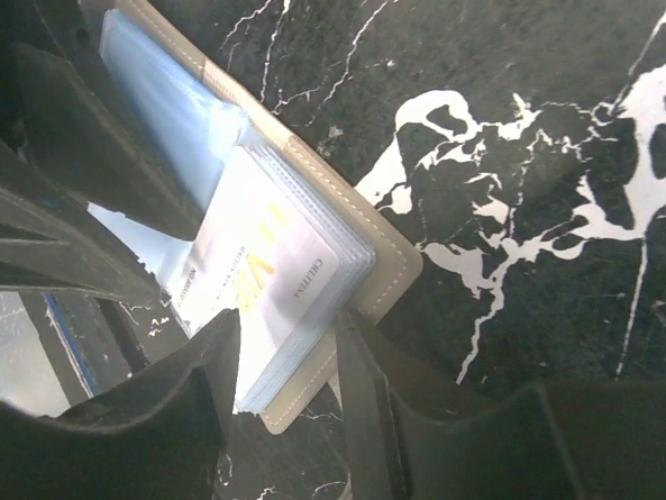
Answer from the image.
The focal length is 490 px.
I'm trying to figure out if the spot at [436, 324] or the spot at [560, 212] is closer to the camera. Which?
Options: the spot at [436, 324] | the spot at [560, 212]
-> the spot at [560, 212]
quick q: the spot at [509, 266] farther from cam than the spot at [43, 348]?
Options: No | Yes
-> No
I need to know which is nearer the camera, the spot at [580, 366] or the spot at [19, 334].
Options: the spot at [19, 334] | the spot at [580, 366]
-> the spot at [580, 366]
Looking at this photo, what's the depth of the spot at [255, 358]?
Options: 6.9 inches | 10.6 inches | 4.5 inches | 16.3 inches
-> 6.9 inches
